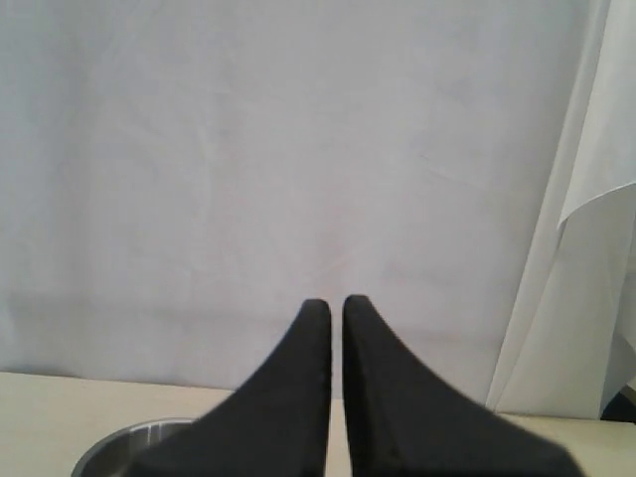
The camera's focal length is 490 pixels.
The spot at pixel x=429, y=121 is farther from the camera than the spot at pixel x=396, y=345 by 59.8 cm.
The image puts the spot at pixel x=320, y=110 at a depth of 68.1 cm.
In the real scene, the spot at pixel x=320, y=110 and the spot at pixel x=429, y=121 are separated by 15.4 cm, point to point.
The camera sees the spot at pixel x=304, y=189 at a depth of 69.8 cm.
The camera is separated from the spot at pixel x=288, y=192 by 69.8 cm.
